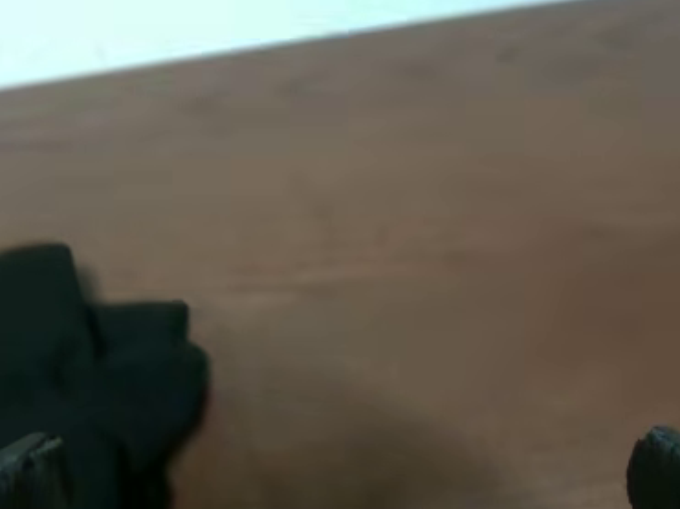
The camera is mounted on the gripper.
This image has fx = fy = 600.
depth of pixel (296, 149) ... 46.0 centimetres.
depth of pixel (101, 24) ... 56.8 centimetres.
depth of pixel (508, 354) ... 30.6 centimetres.
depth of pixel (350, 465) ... 26.9 centimetres.
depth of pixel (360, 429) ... 28.3 centimetres.
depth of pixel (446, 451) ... 27.0 centimetres.
